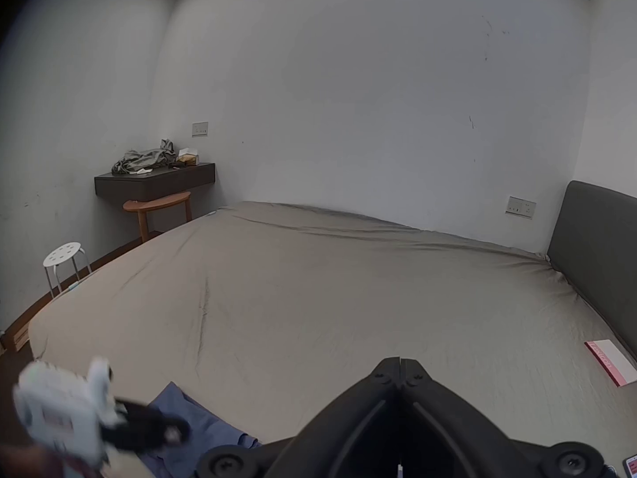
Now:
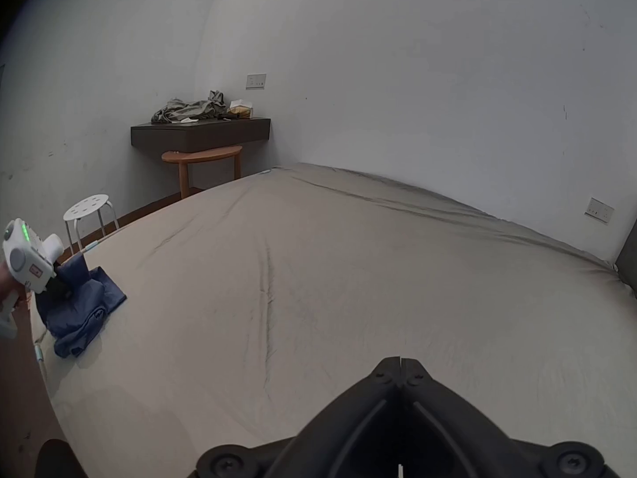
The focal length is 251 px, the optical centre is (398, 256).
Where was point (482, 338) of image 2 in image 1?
[367, 330]
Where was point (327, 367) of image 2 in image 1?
[238, 354]
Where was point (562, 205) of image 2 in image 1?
[481, 207]
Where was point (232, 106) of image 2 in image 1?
[180, 155]
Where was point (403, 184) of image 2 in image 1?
[332, 211]
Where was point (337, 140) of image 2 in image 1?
[272, 178]
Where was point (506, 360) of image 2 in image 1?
[386, 346]
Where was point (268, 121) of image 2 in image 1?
[213, 165]
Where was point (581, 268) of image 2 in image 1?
[502, 263]
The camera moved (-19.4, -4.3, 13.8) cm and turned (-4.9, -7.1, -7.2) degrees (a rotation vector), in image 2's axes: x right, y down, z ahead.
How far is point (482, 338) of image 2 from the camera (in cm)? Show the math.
Same point in image 1: (367, 330)
Lens distortion: too large to triangulate
Depth by eye ≈ 48.1 cm
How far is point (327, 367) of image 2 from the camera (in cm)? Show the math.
Same point in image 1: (238, 354)
Lens distortion: too large to triangulate
Depth by eye ≈ 35.5 cm
